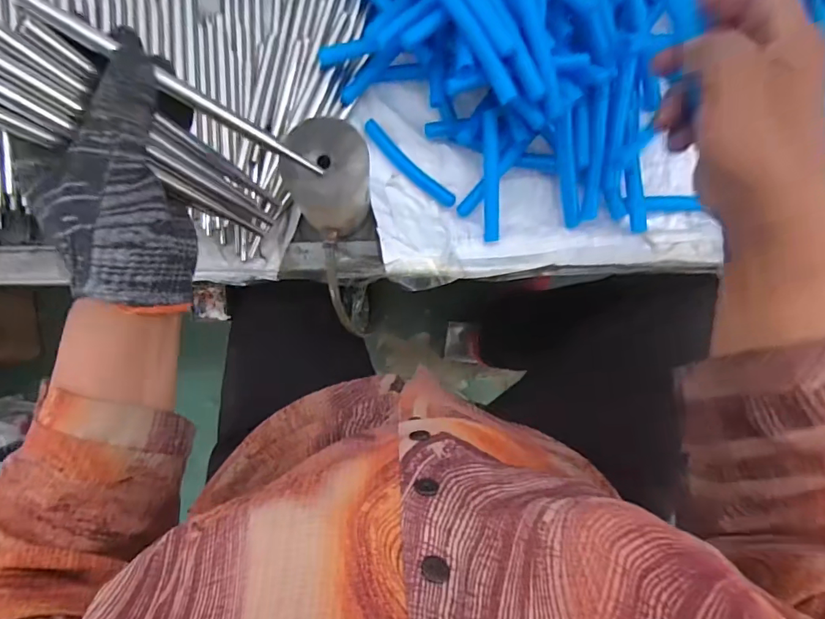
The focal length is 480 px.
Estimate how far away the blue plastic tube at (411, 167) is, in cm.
43.3
